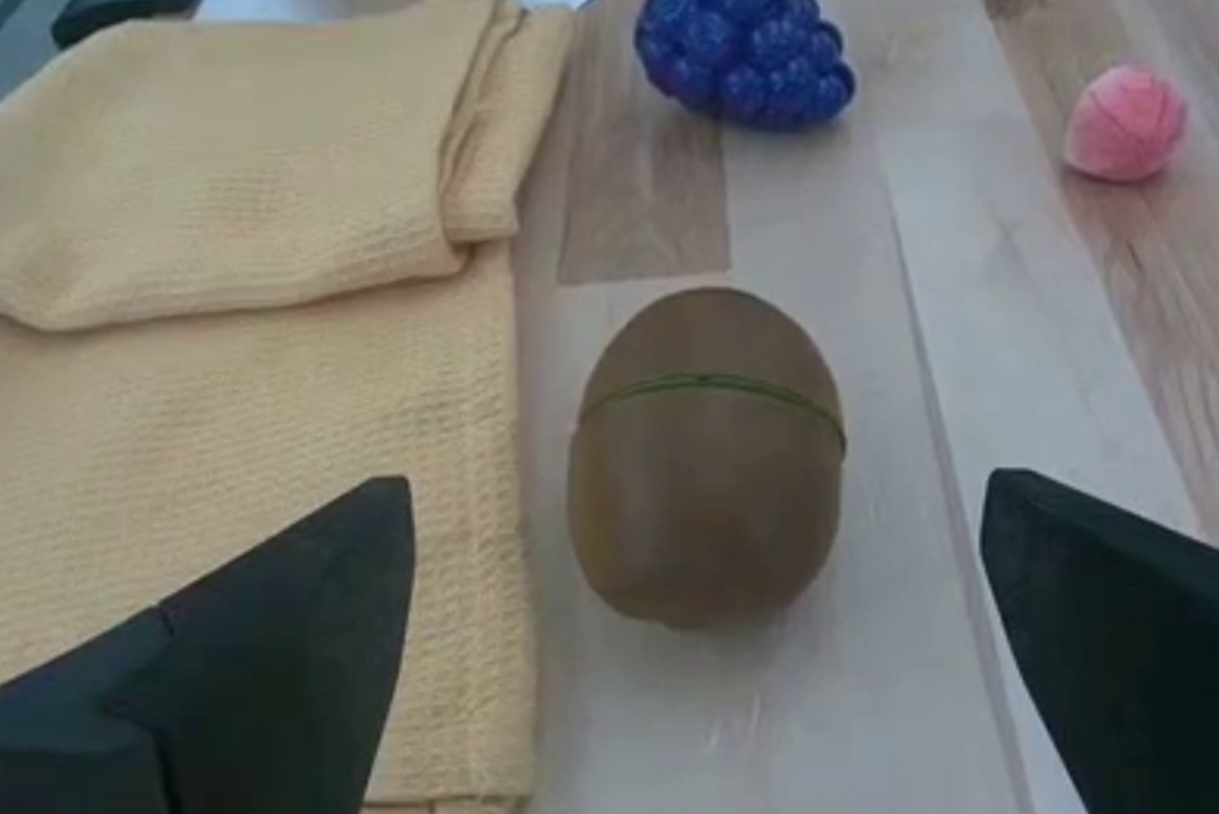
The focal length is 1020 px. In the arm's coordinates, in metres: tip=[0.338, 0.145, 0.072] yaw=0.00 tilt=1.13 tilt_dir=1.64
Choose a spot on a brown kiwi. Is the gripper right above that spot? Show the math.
Brown kiwi: pixel (703, 453)
Where the gripper would land: (738, 805)
Offset right in the image: about -0.001 m
Offset up in the image: about 0.043 m
Image right, in the arm's axes = (cos(yaw), sin(yaw)) = (cos(0.00), sin(0.00)) = (1.000, 0.000)
Image up, in the arm's axes = (-sin(yaw), cos(yaw)) = (0.000, 1.000)
Move = offset right * image right + offset up * image up = -0.001 * (1.000, 0.000) + 0.043 * (0.000, 1.000) = (-0.001, 0.043) m
New position = tip + move = (0.338, 0.145) + (-0.001, 0.043) = (0.337, 0.188) m
Length of the move = sqrt((-0.001)^2 + 0.043^2) = 0.043 m
Lined up (within 0.02 m)? 0.043 >= 0.02, so no
